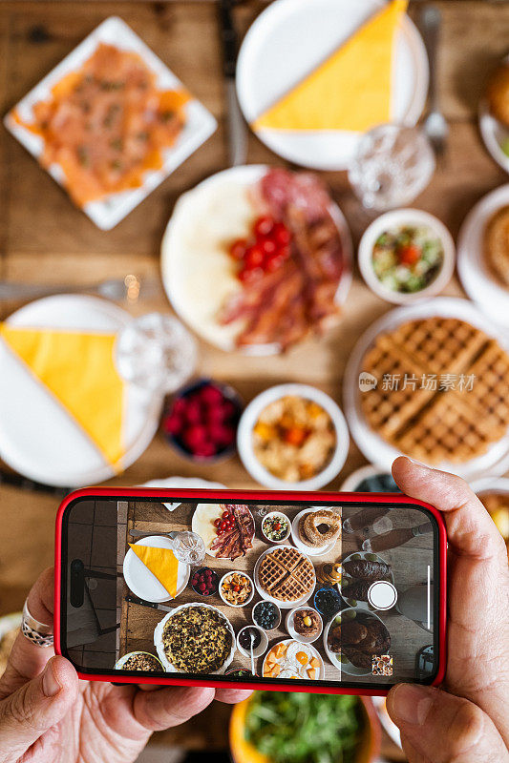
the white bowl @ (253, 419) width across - 141 mm.
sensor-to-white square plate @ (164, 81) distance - 1085 mm.
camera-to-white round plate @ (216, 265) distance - 1078 mm.
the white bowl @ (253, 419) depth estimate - 1032 mm.
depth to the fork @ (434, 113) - 1059 mm.
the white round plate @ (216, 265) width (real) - 251 mm.
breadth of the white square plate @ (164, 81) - 208 mm.
